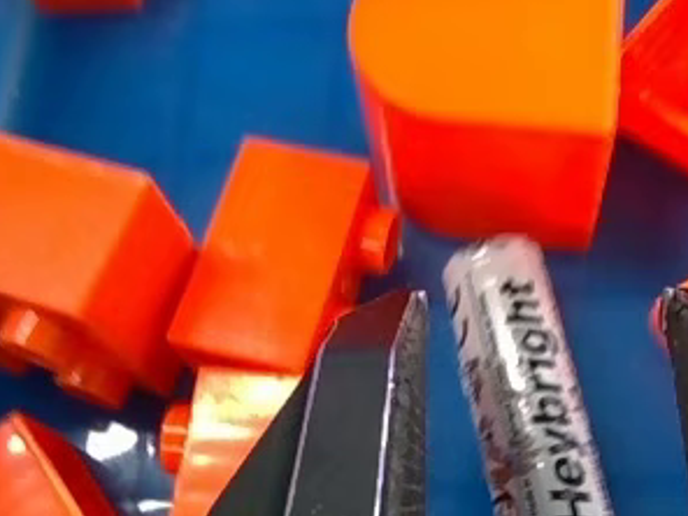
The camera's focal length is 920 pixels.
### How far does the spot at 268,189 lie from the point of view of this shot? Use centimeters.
The camera is 13.9 cm from the spot at 268,189.

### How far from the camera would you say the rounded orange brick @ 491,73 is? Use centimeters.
Looks like 12.4 cm.

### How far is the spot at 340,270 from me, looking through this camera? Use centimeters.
About 13.4 cm.

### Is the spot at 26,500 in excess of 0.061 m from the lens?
yes

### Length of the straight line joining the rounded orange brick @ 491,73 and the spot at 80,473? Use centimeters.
I'd say 8.1 cm.

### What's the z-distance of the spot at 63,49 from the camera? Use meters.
Roughly 0.180 m from the viewpoint.

